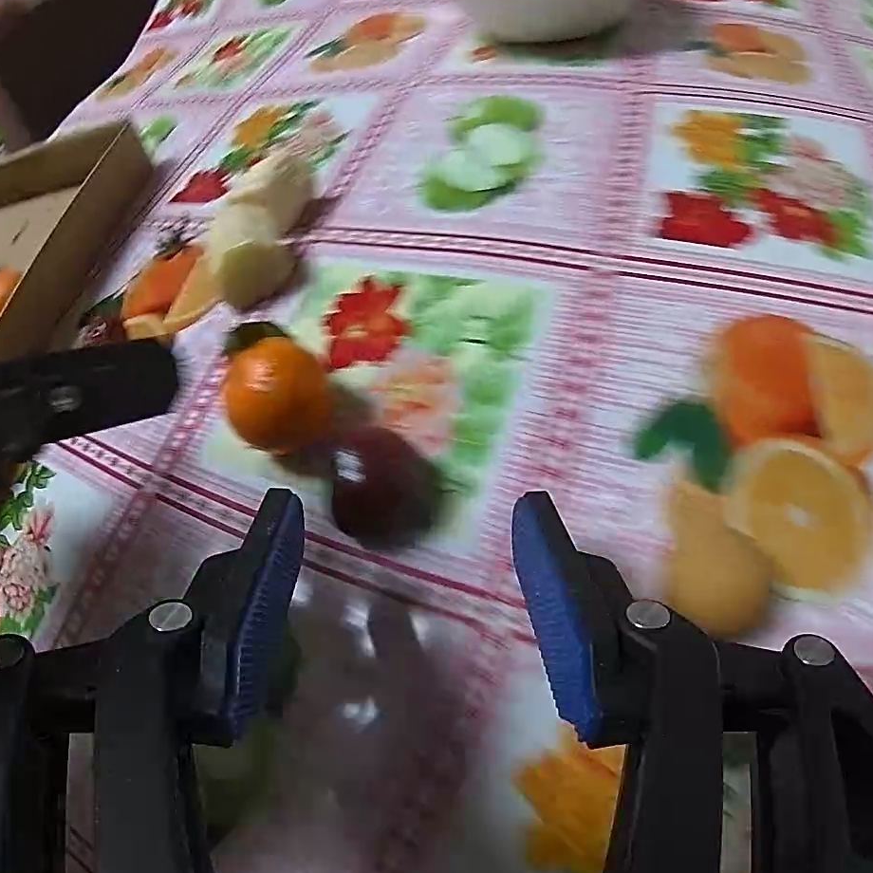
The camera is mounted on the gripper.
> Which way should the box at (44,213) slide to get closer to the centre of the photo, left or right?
Right.
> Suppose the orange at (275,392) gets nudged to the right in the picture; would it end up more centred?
Yes.
